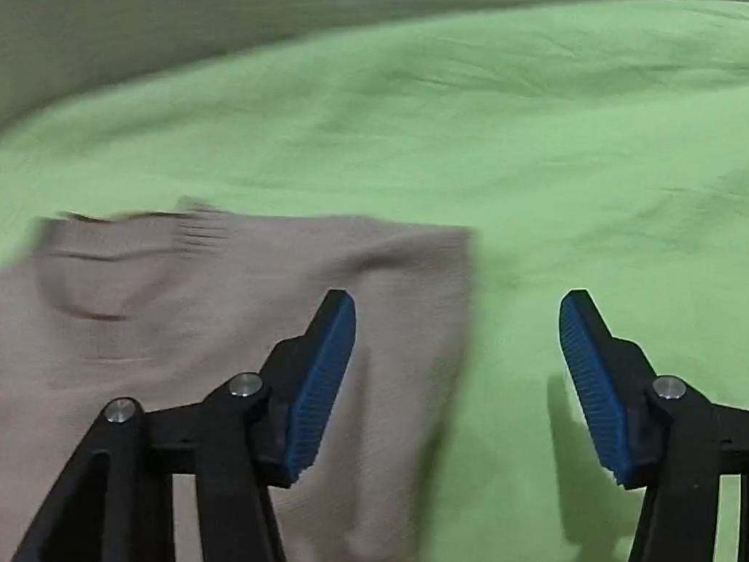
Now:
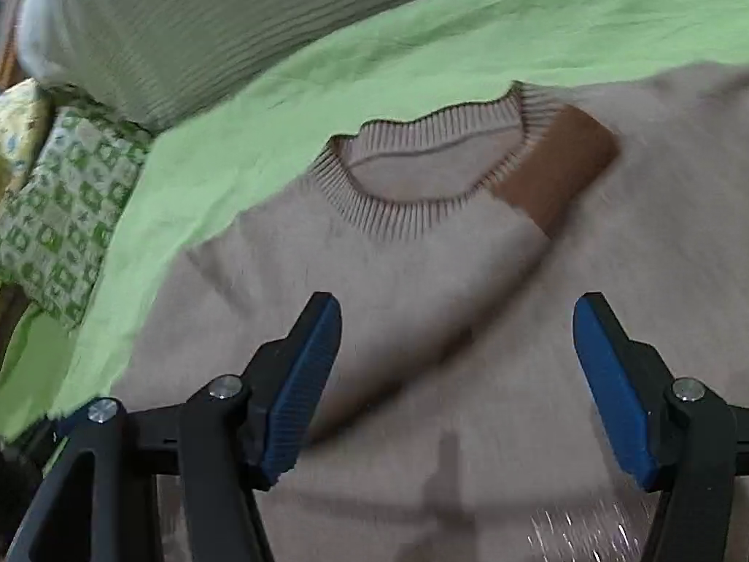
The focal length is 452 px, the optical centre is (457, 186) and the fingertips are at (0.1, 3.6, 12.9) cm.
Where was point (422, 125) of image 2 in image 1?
[112, 228]
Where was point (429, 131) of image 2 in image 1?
[116, 236]
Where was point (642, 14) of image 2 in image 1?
[344, 134]
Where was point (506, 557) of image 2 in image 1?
out of view
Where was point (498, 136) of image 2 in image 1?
[162, 257]
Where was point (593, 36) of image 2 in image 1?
[282, 155]
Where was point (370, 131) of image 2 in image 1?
[71, 223]
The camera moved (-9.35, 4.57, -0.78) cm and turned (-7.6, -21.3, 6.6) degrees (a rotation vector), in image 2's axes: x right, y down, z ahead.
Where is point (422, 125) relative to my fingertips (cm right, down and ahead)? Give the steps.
Same point in image 1: (112, 228)
Lens distortion: too large to triangulate
Depth by eye: about 29.2 cm
Right of the camera = (x - centre x) * depth / focal length = (422 - 457) * 29.2 / 452 = -2.3 cm
Down from the camera = (y - centre y) * depth / focal length = (125 - 186) * 29.2 / 452 = -3.9 cm
Offset = (right, down, depth) - fingertips = (-2.3, -3.9, 29.2) - (0.1, 3.6, 12.9) = (-2.4, -7.5, 16.3) cm
Is that point where the fingertips would close? no
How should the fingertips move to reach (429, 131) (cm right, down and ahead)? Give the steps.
Same point in image 1: (116, 236)
Lens distortion: too large to triangulate
Depth by eye: about 28.6 cm
Right of the camera = (x - centre x) * depth / focal length = (429 - 457) * 28.6 / 452 = -1.8 cm
Down from the camera = (y - centre y) * depth / focal length = (131 - 186) * 28.6 / 452 = -3.5 cm
Offset = (right, down, depth) - fingertips = (-1.8, -3.5, 28.6) - (0.1, 3.6, 12.9) = (-1.9, -7.1, 15.7) cm
Is that point where the fingertips would close? no
